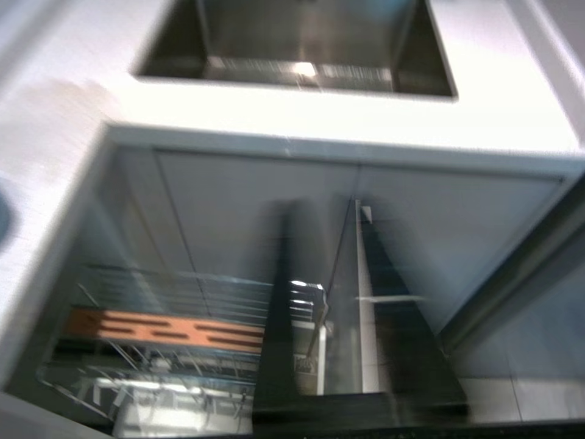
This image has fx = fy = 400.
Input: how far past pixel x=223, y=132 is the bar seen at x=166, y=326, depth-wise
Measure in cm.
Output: About 10.4 cm.
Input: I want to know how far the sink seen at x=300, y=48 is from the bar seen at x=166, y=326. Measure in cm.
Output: About 74.4 cm.
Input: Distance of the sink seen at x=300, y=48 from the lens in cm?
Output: About 100.7 cm.
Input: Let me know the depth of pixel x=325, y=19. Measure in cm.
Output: About 94.4 cm.
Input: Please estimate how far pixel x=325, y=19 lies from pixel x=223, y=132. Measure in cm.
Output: About 56.4 cm.
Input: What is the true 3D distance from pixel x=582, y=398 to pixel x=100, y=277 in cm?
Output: About 130.8 cm.
